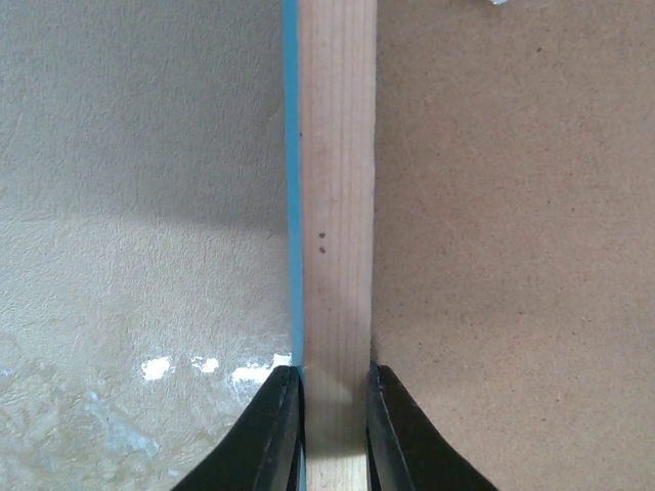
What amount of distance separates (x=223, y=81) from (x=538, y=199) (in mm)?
117

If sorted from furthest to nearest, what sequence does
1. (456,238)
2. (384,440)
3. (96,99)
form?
(456,238) > (96,99) > (384,440)

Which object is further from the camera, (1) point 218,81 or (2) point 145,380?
(2) point 145,380

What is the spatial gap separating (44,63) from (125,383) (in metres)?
0.110

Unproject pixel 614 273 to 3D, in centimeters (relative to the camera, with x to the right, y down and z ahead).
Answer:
(11.1, 1.0, 15.3)

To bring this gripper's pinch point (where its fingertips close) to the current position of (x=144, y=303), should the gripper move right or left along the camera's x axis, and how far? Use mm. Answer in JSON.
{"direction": "left", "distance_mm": 67}

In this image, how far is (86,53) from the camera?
12.1 cm

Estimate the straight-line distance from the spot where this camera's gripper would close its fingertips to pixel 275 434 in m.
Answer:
0.036

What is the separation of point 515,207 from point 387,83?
64 mm

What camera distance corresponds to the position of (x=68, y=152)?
12.7cm

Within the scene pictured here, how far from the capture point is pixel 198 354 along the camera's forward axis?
0.486ft

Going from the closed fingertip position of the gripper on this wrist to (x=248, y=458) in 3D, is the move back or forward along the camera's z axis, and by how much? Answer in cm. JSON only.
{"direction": "back", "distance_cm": 4.1}

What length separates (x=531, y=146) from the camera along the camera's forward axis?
14.1cm

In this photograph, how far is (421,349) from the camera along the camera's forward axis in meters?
0.154

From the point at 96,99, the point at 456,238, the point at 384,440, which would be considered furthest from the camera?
the point at 456,238

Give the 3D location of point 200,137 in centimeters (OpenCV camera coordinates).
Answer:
(-4.2, -3.6, 13.0)

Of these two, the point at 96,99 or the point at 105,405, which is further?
the point at 105,405

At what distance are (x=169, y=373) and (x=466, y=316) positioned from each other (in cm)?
11.4

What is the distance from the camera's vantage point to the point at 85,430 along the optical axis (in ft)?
0.491

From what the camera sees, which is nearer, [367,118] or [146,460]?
[367,118]

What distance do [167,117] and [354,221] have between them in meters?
0.084

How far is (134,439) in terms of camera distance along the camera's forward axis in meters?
0.153

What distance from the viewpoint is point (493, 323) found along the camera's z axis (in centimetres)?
15.4

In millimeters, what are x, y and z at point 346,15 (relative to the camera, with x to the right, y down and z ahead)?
(3, -41, 71)

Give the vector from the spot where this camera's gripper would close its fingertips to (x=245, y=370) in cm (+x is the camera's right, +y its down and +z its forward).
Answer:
(-3.3, 1.3, 5.6)

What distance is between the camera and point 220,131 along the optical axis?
13.1 centimetres
